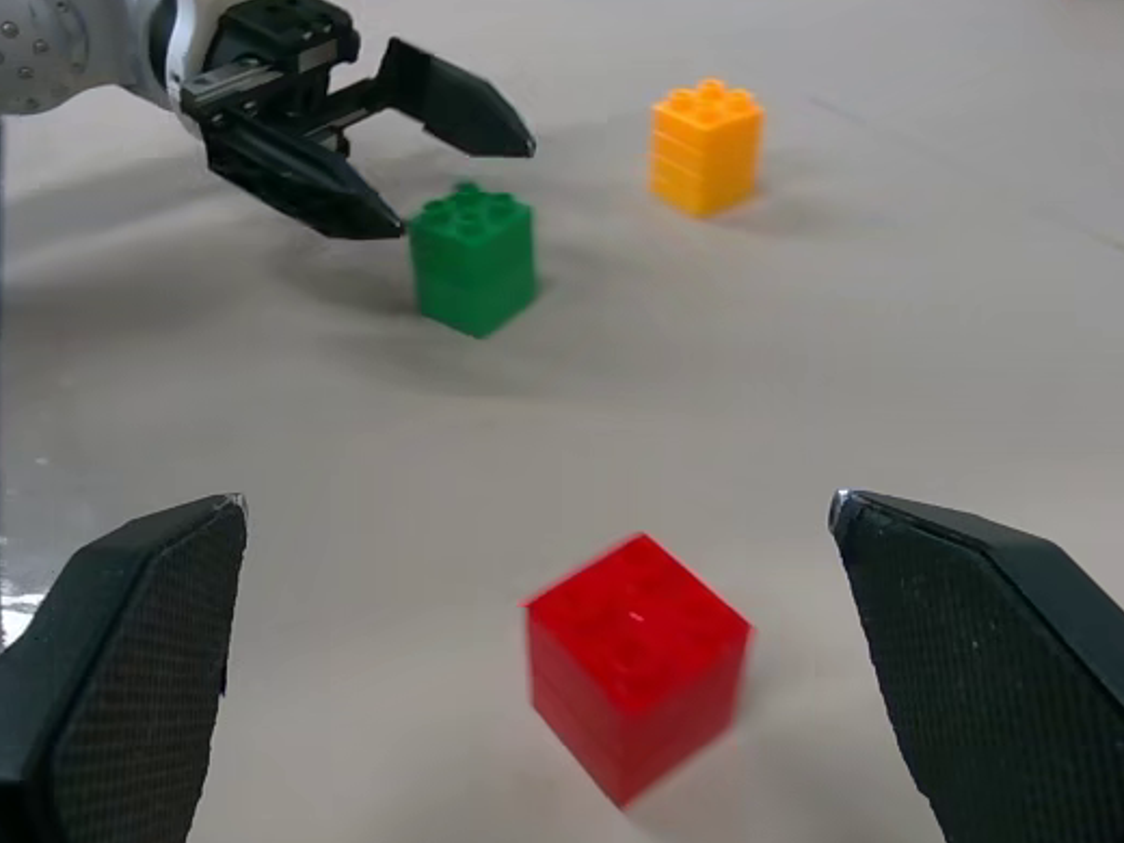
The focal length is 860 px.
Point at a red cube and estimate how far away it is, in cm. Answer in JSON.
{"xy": [634, 645], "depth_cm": 15.0}
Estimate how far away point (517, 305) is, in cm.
29.0
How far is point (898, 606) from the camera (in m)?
0.088
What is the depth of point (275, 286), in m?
0.319
